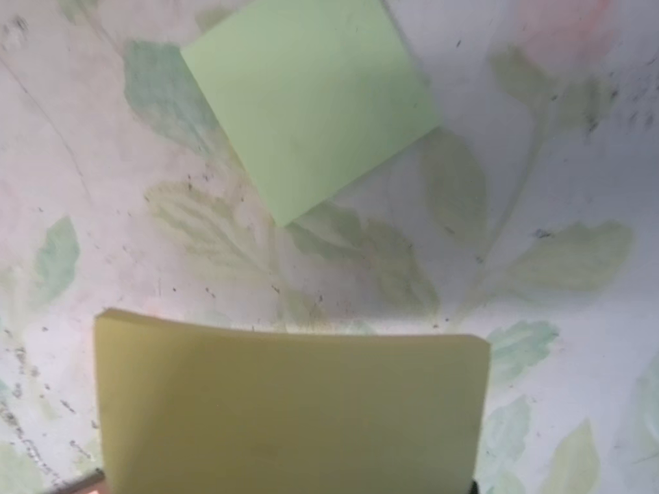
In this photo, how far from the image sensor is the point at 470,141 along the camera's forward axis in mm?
187

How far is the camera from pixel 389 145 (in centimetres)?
18.4

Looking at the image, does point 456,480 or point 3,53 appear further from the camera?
point 3,53

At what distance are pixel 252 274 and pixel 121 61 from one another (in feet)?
0.317

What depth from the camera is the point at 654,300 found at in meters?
0.198

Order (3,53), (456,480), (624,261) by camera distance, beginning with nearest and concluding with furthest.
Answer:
1. (456,480)
2. (3,53)
3. (624,261)

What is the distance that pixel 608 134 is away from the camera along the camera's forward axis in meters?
0.193

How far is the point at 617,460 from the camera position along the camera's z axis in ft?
0.654

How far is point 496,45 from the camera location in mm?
187

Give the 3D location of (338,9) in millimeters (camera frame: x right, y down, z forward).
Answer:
(3, -87, 179)

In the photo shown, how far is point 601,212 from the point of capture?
0.194m

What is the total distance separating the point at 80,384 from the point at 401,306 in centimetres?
14.1

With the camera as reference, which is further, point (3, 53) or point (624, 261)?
point (624, 261)

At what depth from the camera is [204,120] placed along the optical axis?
177 millimetres

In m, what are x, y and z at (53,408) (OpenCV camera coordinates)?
(-0.120, 0.066, 0.176)

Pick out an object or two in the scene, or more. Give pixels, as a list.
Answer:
- yellow sticky note (289, 402)
